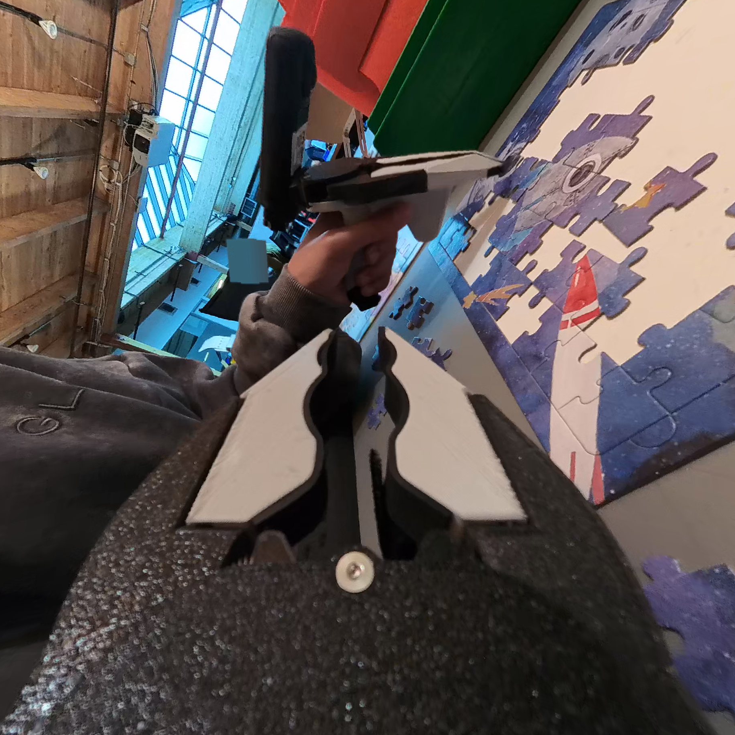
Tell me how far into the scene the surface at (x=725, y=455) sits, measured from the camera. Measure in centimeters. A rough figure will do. Maybe 10 cm.
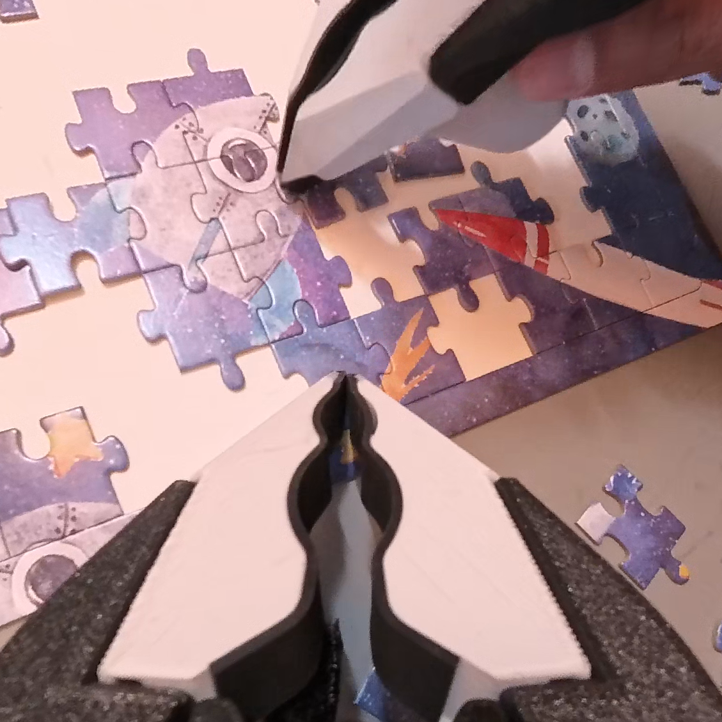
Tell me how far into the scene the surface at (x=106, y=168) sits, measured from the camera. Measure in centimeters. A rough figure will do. Maybe 16 cm.
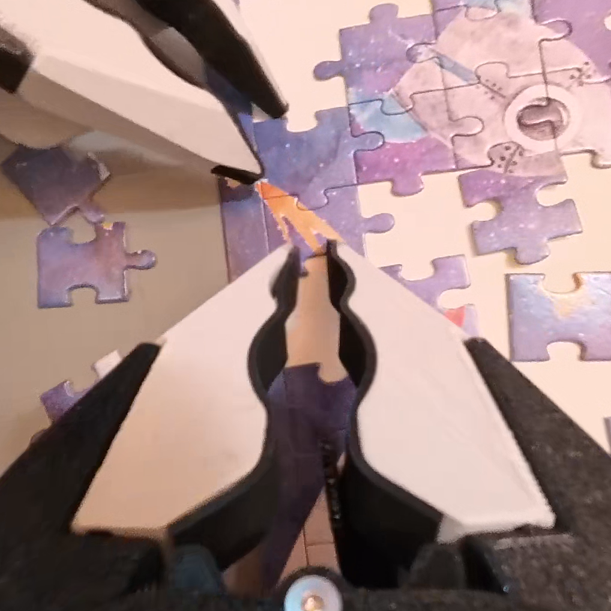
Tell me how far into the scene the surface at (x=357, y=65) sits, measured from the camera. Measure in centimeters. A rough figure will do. Maybe 16 cm.
